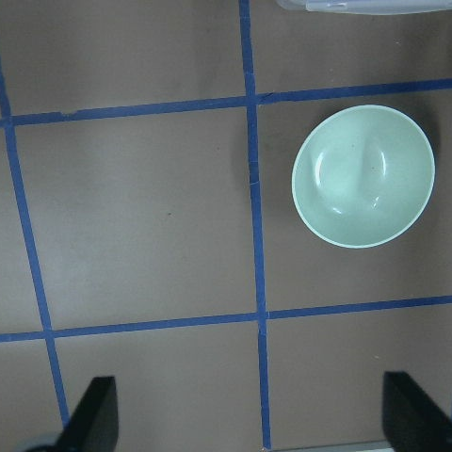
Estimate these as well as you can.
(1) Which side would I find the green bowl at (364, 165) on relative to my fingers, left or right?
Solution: Confirmed: right.
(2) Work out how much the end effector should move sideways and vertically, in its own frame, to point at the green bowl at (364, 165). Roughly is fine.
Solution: It's 14cm to the right and 9cm up.
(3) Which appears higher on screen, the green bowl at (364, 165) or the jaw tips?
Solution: In the picture, the green bowl at (364, 165) appears higher than the jaw tips.
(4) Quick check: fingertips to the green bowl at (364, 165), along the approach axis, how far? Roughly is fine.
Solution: The green bowl at (364, 165): 31cm.
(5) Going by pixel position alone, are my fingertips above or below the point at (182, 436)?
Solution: The fingertips appear above the point at (182, 436) in the photo.
